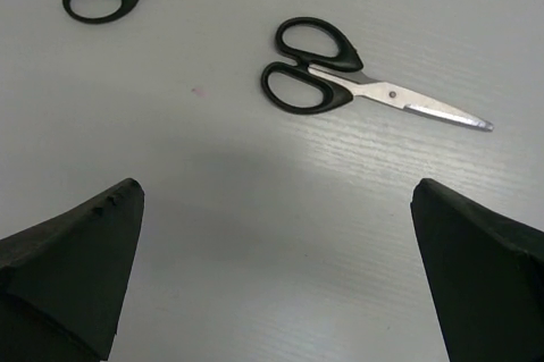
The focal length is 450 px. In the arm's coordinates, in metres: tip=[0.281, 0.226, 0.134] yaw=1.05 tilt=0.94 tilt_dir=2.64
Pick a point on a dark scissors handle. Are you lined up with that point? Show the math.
Dark scissors handle: pixel (346, 60)
Where the gripper would land if it went straight down: (285, 176)
Gap right in the picture: about 0.042 m
Gap up in the picture: about 0.076 m
Picture right, in the arm's axes = (cos(yaw), sin(yaw)) = (cos(1.05), sin(1.05)) = (0.498, 0.867)
Picture up, in the arm's axes = (-sin(yaw), cos(yaw)) = (-0.867, 0.498)
Move = gap right * picture right + gap up * picture up = 0.042 * (0.498, 0.867) + 0.076 * (-0.867, 0.498) = (-0.045, 0.074) m
Goal = tip + move = (0.281, 0.226) + (-0.045, 0.074) = (0.236, 0.300) m
Distance to move = sqrt((-0.045)^2 + 0.074^2) = 0.087 m
Lined up (within 0.02 m)? 0.087 >= 0.02, so no
